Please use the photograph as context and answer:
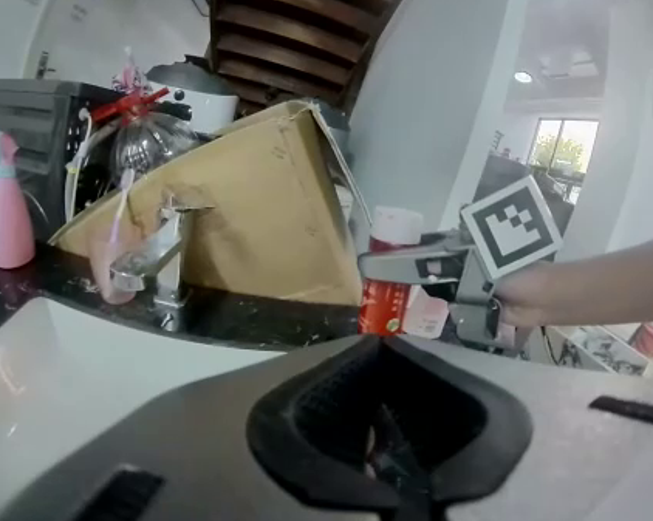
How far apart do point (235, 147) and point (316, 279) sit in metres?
0.250

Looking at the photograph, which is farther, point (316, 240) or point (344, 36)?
point (344, 36)

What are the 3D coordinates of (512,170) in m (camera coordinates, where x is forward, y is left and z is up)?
(0.668, -0.714, 0.334)

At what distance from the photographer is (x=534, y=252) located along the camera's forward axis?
13.2 centimetres

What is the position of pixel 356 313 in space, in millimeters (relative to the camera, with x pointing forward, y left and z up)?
(449, -56, -102)

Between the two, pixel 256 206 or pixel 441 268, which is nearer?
pixel 441 268

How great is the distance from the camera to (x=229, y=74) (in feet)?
6.044

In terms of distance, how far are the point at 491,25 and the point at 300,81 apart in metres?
1.950

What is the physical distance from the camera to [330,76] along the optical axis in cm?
171.4

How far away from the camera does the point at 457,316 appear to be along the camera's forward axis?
207mm

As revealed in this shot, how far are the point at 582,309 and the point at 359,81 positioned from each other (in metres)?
2.571

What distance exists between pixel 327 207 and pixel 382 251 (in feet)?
0.472

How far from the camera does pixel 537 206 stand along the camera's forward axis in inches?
4.93

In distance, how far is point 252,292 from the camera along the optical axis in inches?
17.01

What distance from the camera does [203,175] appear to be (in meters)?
0.308

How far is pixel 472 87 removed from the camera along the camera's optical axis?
52.2 cm

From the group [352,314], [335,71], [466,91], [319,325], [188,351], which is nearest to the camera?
[188,351]

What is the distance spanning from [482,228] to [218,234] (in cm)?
35.6

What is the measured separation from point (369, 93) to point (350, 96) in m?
0.411

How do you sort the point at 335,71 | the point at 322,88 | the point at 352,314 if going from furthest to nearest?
1. the point at 322,88
2. the point at 335,71
3. the point at 352,314

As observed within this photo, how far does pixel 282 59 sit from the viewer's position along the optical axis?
161.9 centimetres

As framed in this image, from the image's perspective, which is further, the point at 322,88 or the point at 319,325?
the point at 322,88

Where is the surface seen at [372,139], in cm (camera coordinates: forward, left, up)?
(141.8, -28.7, 81.9)
